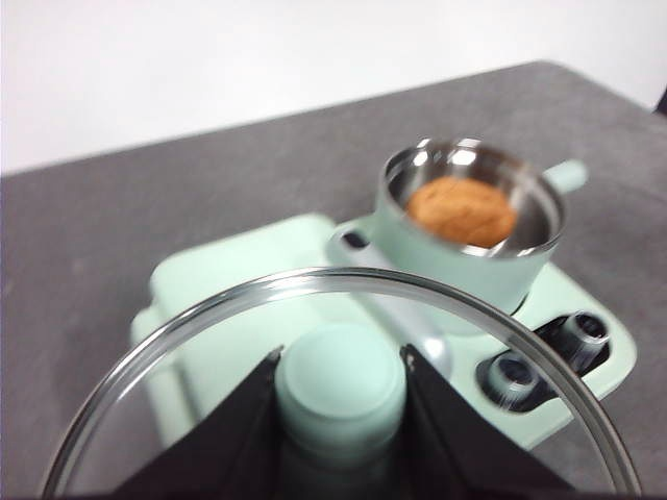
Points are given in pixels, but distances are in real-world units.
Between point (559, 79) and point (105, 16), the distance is 32 in.
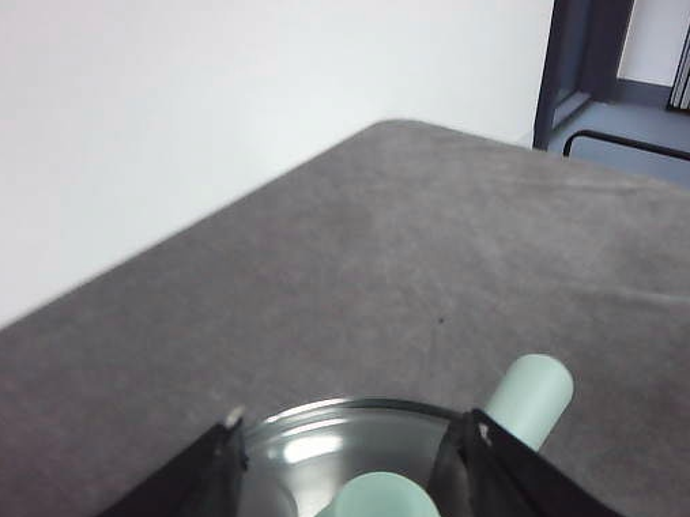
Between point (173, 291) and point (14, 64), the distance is 8 in.
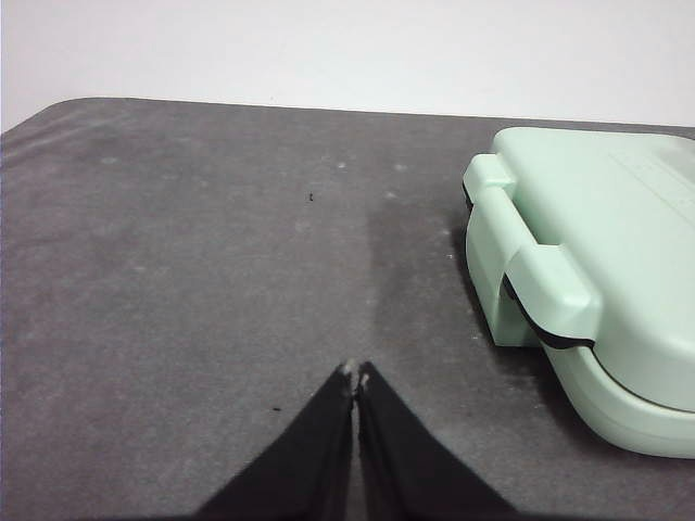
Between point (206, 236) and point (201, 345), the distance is 5 in.
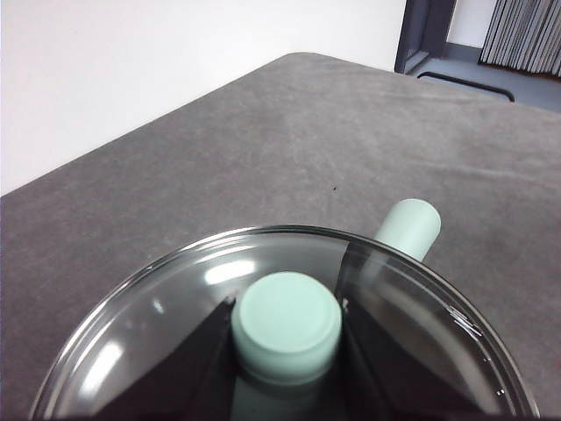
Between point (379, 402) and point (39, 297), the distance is 14 in.
